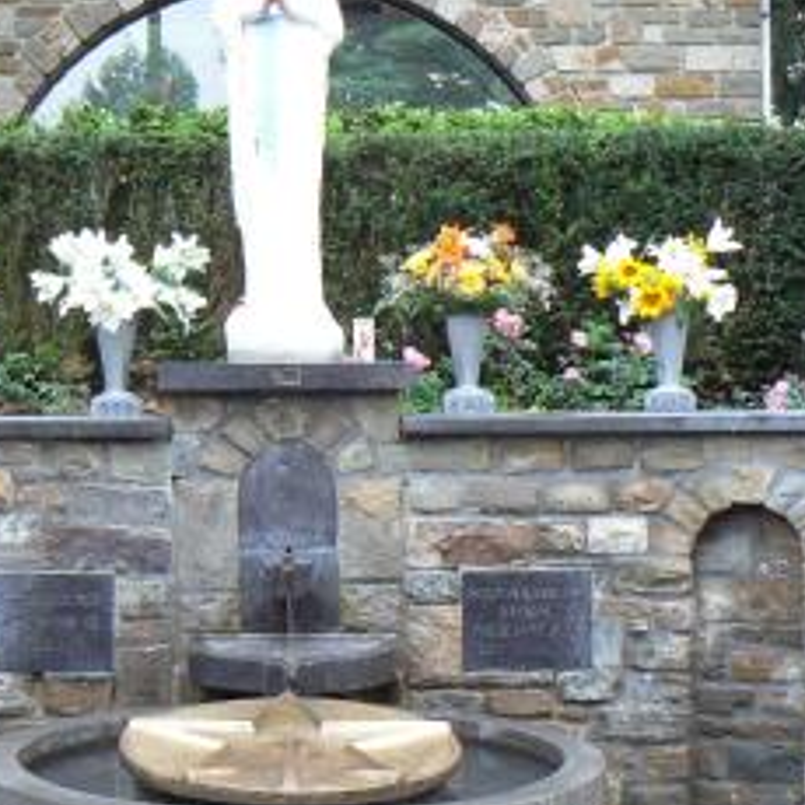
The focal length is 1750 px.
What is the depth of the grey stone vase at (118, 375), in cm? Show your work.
Opposite edges: (118, 323), (118, 418)
True size ≈ 37.5 cm
Size in the image = 418 − 323 = 95 px
Depth = focal length × true size / size in the image = 1750 × 37.5 / 95 = 690.8 cm
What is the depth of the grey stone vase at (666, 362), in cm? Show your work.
Opposite edges: (671, 313), (671, 412)
True size ≈ 39.1 cm
Size in the image = 412 − 313 = 99 px
Depth = focal length × true size / size in the image = 1750 × 39.1 / 99 = 691.2 cm
